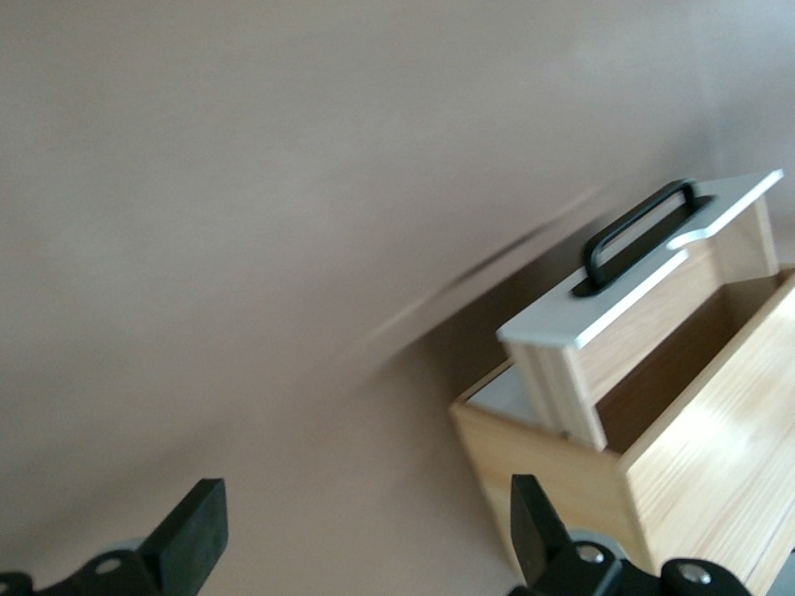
**Question:** Which way, up or down in its own camera frame, should the end effector shift to point directly at the handle at pixel <598, 279>? Reply in plain English.
**Answer:** It has to go up to point at the handle at pixel <598, 279>.

**Question:** If the end effector travels 20 in straight along where it's pointed, does it stop short of the handle at pixel <598, 279>? Yes or no?
**Answer:** no

**Question:** Sideways move to line up with the handle at pixel <598, 279>, please. Reply in plain English.
**Answer:** Close to 6.7 in right.

